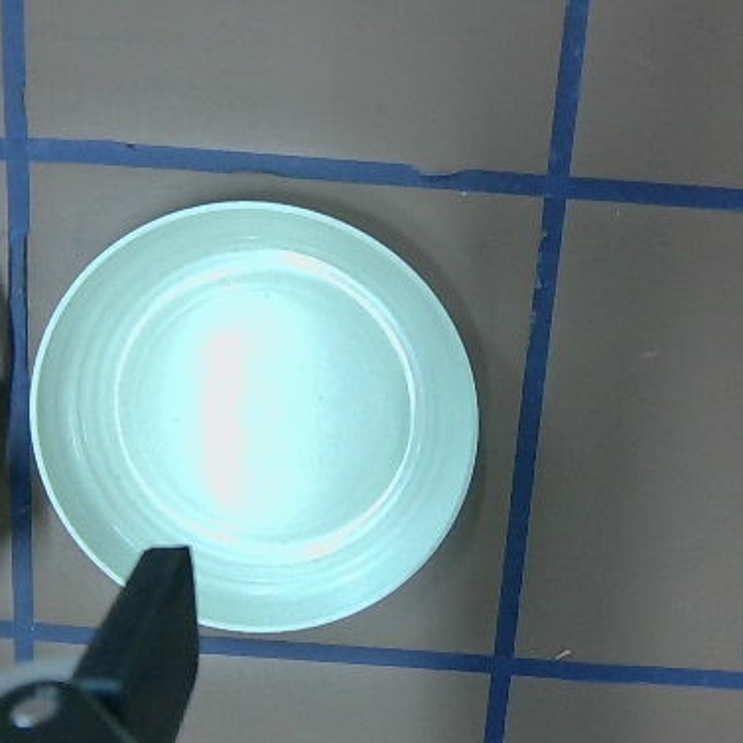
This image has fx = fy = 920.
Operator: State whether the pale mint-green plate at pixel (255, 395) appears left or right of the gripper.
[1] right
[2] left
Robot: 2
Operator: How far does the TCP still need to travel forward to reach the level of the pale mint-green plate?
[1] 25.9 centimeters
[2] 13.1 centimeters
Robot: 1
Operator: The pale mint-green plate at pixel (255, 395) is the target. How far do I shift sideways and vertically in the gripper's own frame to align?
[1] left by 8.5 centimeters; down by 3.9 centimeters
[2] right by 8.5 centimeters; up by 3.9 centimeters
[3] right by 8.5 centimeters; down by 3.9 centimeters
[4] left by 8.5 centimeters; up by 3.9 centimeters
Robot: 1
